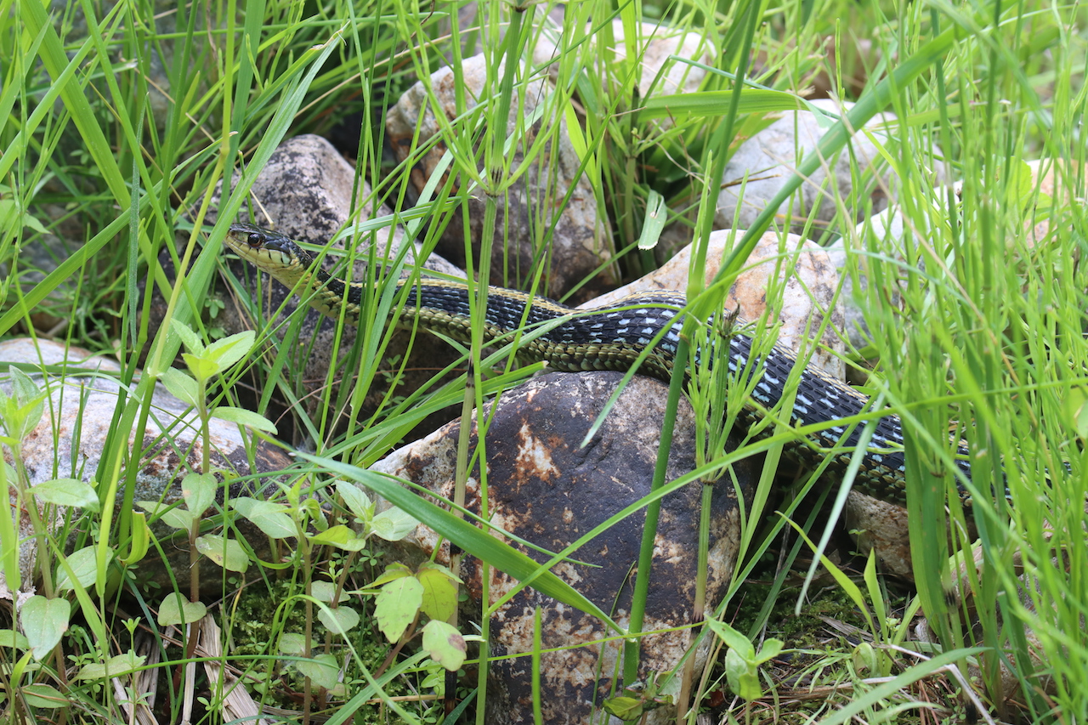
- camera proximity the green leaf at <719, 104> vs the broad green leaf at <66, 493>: broad green leaf
